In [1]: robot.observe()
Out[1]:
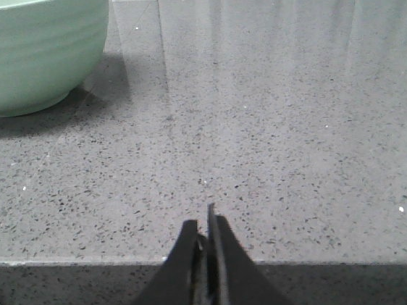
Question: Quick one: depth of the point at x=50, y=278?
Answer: about 0.18 m

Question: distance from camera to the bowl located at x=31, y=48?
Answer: about 0.25 m

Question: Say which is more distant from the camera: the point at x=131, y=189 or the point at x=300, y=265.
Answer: the point at x=131, y=189

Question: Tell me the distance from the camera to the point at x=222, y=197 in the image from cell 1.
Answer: about 0.22 m

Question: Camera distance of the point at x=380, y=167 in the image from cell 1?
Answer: about 0.23 m

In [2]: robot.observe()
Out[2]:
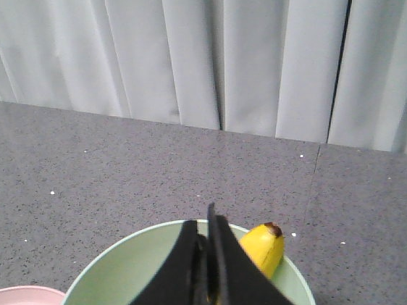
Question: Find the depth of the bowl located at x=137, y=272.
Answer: about 0.34 m

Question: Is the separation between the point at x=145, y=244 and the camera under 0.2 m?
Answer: no

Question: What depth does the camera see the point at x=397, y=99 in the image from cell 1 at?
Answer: about 0.31 m

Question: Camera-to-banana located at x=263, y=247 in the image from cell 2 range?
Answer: about 0.29 m

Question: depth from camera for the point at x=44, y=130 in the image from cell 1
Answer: about 0.29 m

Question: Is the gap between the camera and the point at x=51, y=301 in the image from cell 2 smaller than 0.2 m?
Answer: no

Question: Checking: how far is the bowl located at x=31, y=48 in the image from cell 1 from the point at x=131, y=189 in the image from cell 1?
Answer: about 0.12 m

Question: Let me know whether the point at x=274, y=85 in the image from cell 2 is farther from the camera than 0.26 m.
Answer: yes

